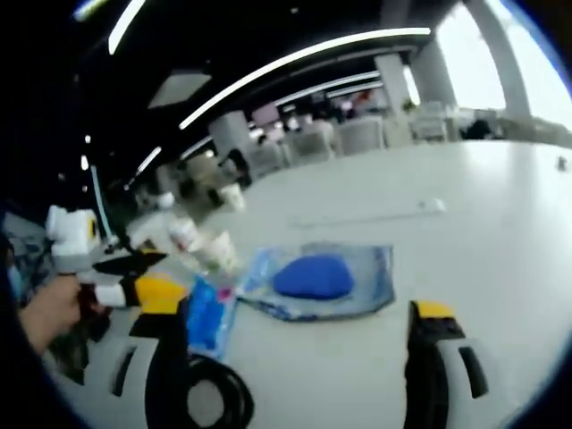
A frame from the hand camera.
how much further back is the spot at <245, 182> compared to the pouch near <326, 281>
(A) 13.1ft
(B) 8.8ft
B
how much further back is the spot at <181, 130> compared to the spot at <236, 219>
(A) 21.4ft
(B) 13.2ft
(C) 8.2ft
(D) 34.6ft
B
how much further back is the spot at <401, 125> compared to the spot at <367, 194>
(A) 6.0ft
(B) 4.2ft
A
